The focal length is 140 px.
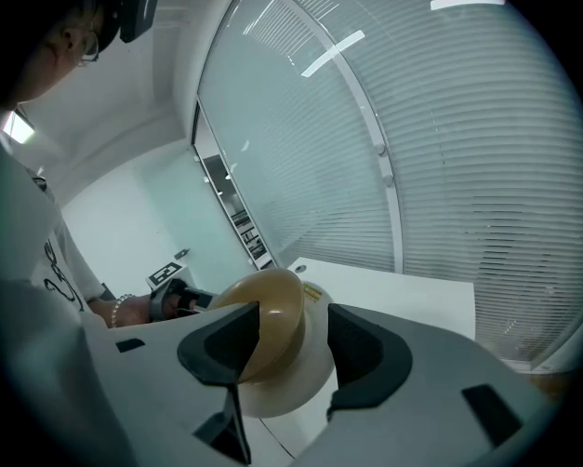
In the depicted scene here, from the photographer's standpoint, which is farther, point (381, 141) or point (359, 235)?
point (359, 235)

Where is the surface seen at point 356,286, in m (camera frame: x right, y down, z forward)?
(0.239, 0.198, 0.473)

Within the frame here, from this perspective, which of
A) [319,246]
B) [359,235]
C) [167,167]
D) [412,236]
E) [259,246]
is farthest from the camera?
[259,246]

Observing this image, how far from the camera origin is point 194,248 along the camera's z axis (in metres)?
1.685

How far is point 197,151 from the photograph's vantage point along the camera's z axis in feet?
5.260

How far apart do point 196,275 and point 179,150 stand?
1.764 m

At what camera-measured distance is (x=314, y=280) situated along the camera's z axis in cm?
60.3

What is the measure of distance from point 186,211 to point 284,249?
58.15 inches

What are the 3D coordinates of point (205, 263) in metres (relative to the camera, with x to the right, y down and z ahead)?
(-1.207, 0.425, 1.766)

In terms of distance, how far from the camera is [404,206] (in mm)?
388

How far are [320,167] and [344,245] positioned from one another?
1.251ft

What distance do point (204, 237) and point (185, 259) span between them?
0.386 meters

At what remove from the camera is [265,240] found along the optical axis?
4.233 ft

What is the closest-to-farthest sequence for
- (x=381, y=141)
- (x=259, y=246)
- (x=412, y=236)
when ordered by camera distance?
(x=381, y=141) < (x=412, y=236) < (x=259, y=246)

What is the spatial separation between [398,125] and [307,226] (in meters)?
0.621

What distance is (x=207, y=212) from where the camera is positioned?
176.9cm

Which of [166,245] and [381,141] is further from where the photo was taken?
[166,245]

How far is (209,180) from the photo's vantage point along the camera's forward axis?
69.15 inches

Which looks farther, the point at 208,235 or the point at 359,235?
the point at 208,235

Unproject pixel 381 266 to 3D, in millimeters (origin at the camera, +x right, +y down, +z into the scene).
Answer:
(411, 152, 568)

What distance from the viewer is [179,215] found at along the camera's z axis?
1.558 metres

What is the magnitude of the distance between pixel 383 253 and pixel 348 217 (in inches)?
8.63

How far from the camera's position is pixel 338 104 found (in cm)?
35.5
